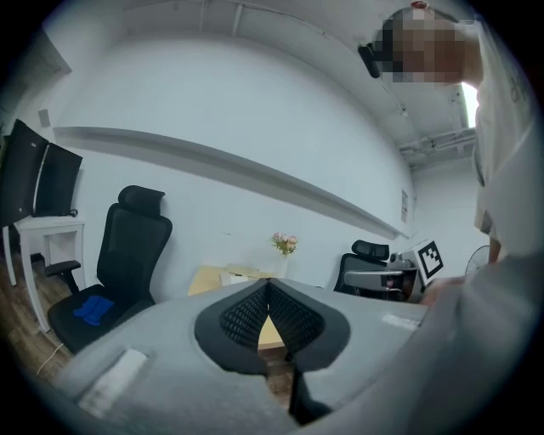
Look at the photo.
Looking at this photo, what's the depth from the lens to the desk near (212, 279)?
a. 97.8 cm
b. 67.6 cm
b
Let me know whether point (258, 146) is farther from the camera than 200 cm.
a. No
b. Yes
a
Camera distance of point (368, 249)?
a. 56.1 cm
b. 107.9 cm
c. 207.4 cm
b
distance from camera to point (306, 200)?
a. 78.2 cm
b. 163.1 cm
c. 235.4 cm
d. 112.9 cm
d
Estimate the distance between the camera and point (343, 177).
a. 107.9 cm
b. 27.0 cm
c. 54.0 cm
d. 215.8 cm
a
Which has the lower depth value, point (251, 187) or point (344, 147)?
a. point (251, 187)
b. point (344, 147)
a
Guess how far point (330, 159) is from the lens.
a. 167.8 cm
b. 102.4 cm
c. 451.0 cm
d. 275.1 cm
b
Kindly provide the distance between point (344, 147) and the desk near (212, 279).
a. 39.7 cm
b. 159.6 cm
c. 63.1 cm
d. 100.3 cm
b
